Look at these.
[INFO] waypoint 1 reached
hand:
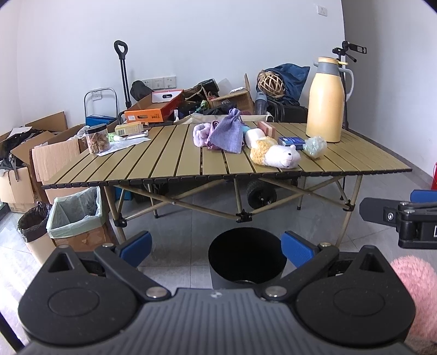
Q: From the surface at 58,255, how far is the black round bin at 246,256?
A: I get 66 centimetres.
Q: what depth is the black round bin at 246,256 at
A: The black round bin at 246,256 sits about 67 centimetres away.
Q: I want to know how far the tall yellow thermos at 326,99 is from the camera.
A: Looks like 60 centimetres.
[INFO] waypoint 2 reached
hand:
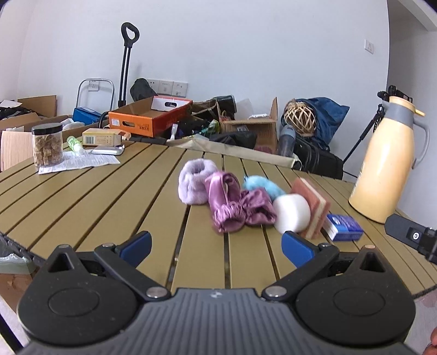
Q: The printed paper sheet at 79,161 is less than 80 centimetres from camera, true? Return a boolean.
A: True
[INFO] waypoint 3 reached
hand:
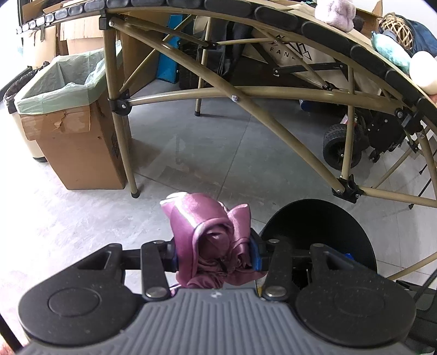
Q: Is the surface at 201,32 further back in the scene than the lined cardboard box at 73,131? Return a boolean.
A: True
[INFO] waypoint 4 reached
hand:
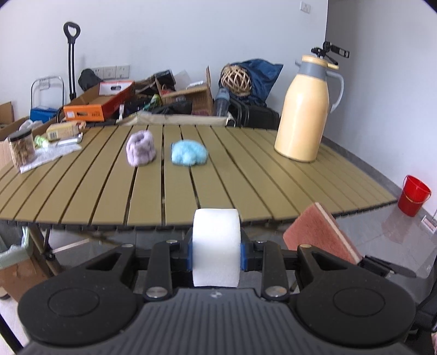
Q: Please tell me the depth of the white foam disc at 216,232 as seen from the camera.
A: I'd estimate 12 centimetres.
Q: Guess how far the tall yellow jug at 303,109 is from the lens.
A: The tall yellow jug at 303,109 sits about 51 centimetres away.
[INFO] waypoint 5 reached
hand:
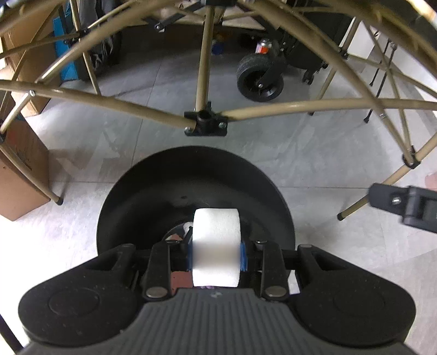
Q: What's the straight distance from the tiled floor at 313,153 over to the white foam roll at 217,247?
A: Estimated: 63 centimetres.
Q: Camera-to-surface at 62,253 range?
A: Roughly 40 centimetres from the viewpoint.
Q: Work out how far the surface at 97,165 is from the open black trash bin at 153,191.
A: Around 37 centimetres, point to point.
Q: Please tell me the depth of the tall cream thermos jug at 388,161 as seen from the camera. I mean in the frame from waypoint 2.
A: It's about 35 centimetres away.
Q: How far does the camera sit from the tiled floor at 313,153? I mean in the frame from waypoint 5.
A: 63 centimetres or so.
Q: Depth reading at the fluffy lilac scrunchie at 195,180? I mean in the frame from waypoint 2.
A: About 32 centimetres from the camera.
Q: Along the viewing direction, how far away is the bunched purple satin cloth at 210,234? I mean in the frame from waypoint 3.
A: Estimated at 11 centimetres.
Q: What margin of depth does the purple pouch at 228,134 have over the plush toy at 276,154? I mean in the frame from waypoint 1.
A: That's about 13 centimetres.
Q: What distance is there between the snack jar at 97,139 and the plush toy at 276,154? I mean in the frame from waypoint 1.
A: Somewhere around 59 centimetres.
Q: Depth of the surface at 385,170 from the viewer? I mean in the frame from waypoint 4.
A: Approximately 171 centimetres.
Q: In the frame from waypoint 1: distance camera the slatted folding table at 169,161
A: It's roughly 53 centimetres from the lens.
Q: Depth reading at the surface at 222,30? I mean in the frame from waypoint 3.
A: Depth: 54 centimetres.
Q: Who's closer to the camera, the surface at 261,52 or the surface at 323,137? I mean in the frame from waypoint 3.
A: The surface at 261,52 is in front.
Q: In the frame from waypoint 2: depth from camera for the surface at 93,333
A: 3 centimetres from the camera.
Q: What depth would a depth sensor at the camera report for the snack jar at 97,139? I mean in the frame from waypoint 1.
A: I'd estimate 62 centimetres.
